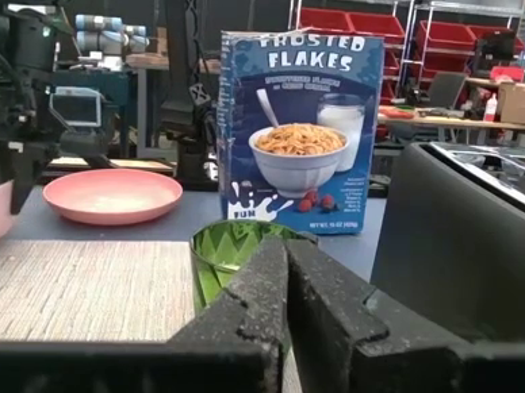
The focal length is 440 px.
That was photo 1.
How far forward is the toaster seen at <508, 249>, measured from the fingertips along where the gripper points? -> 0.086 m
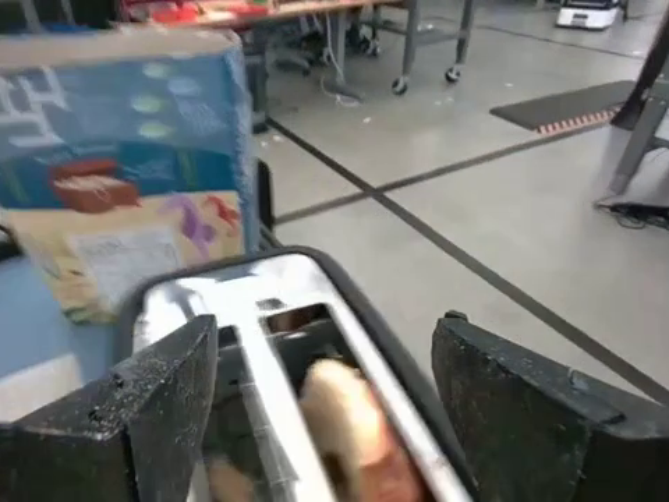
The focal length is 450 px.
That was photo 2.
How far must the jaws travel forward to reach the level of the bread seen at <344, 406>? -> 0.033 m
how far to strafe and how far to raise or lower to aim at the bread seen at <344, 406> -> 0.013 m right / 0.050 m down
